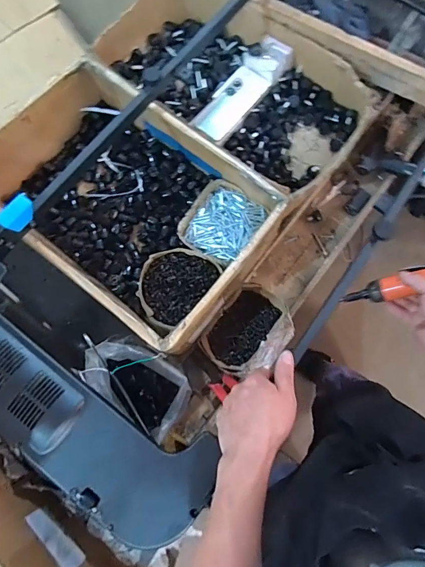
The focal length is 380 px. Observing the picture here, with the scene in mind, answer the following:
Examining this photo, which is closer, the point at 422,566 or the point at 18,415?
the point at 422,566

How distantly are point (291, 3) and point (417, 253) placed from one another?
1168mm

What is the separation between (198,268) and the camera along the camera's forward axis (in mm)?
759

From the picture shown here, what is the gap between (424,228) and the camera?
153.5 cm

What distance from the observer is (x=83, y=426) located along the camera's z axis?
0.568 metres

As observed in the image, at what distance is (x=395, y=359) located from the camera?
51.33 inches

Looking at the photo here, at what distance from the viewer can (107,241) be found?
2.765ft

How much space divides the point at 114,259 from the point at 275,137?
44.9 centimetres

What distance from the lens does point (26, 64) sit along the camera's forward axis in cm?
159.1

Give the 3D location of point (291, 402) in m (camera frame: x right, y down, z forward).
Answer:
(0.103, 0.151, 0.508)

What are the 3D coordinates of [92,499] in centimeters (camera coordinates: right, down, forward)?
(-15.3, 27.8, 54.8)

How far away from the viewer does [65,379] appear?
575 mm

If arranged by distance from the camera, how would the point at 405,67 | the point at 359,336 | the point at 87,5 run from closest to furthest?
the point at 405,67, the point at 359,336, the point at 87,5

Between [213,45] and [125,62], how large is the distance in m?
0.223

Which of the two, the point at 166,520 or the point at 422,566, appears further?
the point at 166,520

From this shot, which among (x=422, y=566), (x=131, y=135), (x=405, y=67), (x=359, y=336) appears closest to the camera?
(x=422, y=566)

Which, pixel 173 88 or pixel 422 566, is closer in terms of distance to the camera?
pixel 422 566

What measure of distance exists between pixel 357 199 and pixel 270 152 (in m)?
0.245

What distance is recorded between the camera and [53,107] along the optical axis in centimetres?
78.4

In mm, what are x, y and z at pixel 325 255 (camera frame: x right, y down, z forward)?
(261, -66, 864)

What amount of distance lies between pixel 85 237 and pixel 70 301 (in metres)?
0.144

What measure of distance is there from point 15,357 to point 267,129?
0.657 m

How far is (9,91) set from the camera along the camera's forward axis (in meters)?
1.587
